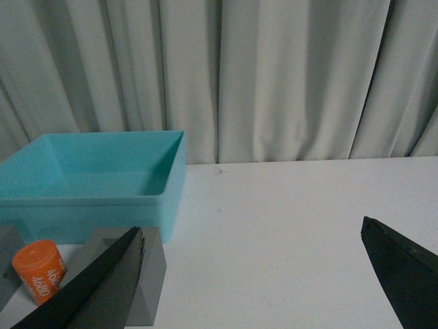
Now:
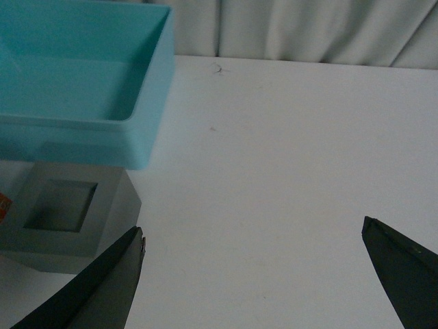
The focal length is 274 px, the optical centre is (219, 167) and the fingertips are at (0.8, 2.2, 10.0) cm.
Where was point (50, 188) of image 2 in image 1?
[103, 246]
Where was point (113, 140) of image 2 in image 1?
[148, 213]
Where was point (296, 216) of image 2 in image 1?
[295, 266]
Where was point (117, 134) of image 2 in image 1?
[151, 207]
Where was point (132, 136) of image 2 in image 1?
[162, 209]
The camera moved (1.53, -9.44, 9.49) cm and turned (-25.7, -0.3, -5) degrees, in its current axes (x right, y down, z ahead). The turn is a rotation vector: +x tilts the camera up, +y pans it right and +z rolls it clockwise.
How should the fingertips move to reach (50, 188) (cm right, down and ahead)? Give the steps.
Same point in image 1: (103, 246)
Lens distortion: small
Without the rotation = (103, 246) rotated by (25.7, 0.3, 5) degrees = (106, 111)
Parallax in y = 111 - 188 = -77 px
Pixels from centre = 111 - 167 = -56 px
Depth = (focal length * move down - pixels from centre * move ahead) / parallax = (274 * (-9.44) - (-56) * 9.49) / (-77) = (-2586.56 - (-531.44)) / (-77) = -2055.12 / (-77) = 26.7 cm
Right of the camera: about -16.7 cm
Down from the camera: about 2.0 cm
From the fingertips = (right, down, depth) - fingertips = (-16.7, 2.0, 26.7) - (0.8, 2.2, 10.0) = (-17.5, -0.2, 16.7) cm
Would closing now pinch that exact spot? no
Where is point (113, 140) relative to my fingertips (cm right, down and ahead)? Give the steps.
Same point in image 1: (148, 213)
Lens distortion: small
Without the rotation = (148, 213) rotated by (25.7, 0.3, 5) degrees = (149, 81)
Parallax in y = 81 - 140 = -59 px
Pixels from centre = 81 - 167 = -86 px
Depth = (focal length * move down - pixels from centre * move ahead) / parallax = (274 * (-9.44) - (-86) * 9.49) / (-59) = (-2586.56 - (-816.14)) / (-59) = -1770.42 / (-59) = 30.0 cm
Right of the camera = (x - centre x) * depth / focal length = (113 - 219) * 30.0 / 274 = -11.6 cm
Down from the camera = (y - centre y) * depth / focal length = (140 - 167) * 30.0 / 274 = -3.0 cm
From the fingertips = (right, down, depth) - fingertips = (-11.6, -3.0, 30.0) - (0.8, 2.2, 10.0) = (-12.4, -5.2, 20.0) cm
Would closing now pinch that exact spot? no
